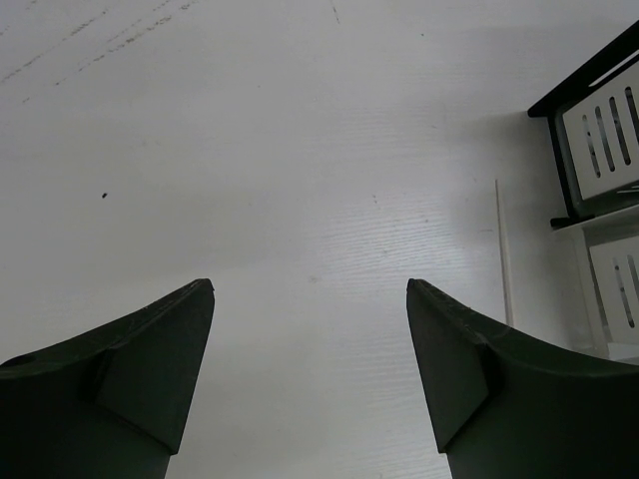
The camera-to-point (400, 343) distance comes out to 302 millimetres.
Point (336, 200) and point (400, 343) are 124 millimetres apart.
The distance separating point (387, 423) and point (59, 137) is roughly 337 millimetres.
